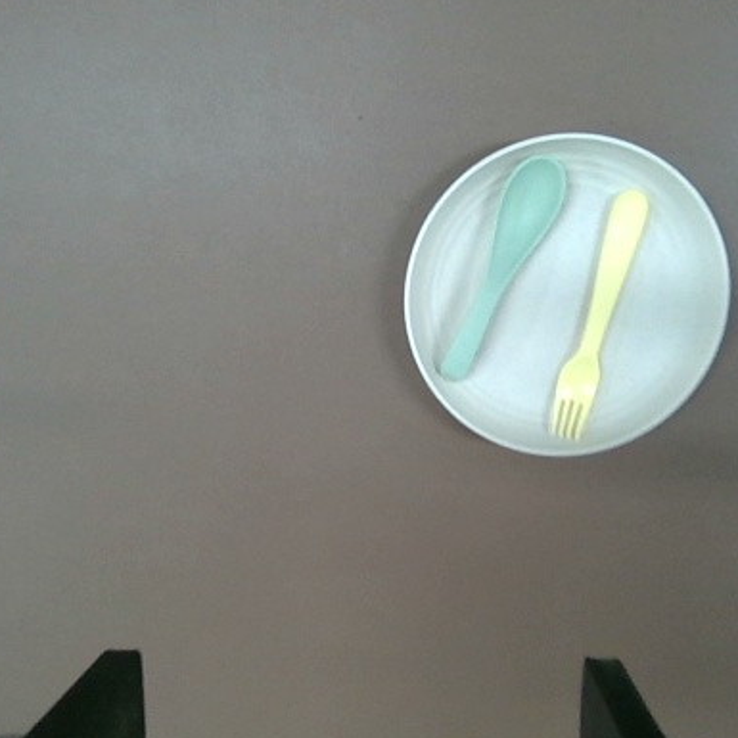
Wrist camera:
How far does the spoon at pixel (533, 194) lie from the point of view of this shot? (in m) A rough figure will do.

0.45 meters or so.

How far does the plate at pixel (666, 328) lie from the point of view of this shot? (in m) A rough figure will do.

0.48 meters or so.

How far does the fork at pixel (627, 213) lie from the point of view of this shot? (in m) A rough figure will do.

0.46 meters or so.

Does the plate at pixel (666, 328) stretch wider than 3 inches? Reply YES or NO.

YES.

